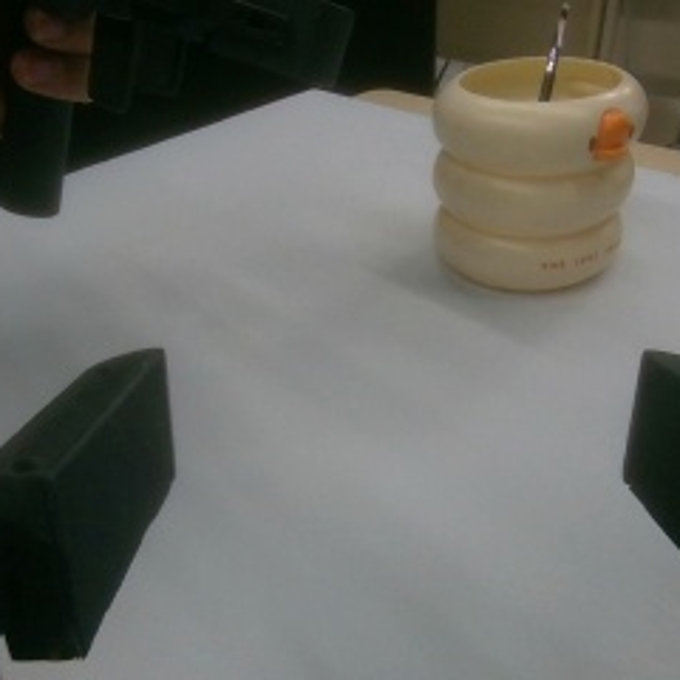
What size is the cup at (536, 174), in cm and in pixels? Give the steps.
True span ≈ 9.7 cm
Edges: (434, 174), (633, 174)
Apparent span = 633 - 434 = 199 px
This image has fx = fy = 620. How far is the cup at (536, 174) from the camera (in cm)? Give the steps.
Depth = focal length · true span / apparent span = 620 · 9.7 / 199 = 30.2 cm
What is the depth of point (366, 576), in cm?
21.1
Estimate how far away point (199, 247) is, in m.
0.400
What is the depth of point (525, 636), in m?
0.190
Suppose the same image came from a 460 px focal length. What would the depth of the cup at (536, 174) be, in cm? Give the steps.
Depth = focal length · true span / apparent span = 460 · 9.7 / 199 = 22.4 cm
